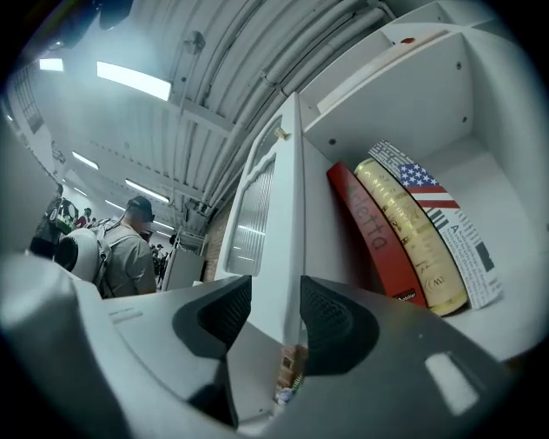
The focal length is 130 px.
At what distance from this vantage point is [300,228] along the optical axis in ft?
0.484

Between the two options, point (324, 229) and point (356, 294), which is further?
point (324, 229)

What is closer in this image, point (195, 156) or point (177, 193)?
point (195, 156)

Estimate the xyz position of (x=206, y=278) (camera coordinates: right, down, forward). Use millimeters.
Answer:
(-1082, 949, 1868)

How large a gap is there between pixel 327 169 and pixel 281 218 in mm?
172

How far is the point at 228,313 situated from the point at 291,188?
14.7cm

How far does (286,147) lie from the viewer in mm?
227

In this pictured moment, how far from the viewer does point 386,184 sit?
0.140 meters

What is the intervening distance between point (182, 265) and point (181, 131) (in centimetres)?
211.3

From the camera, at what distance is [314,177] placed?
0.203m

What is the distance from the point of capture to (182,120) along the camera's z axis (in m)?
1.318

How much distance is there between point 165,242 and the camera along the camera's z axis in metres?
4.098

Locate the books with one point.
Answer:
[406, 239]

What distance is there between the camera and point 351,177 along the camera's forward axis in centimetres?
18.9

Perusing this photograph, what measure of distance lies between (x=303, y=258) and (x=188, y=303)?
11.4cm

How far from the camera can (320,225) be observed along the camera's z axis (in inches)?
6.77

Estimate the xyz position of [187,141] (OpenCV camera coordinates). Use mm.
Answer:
(-1371, -1213, 1638)

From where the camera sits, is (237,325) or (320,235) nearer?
(237,325)
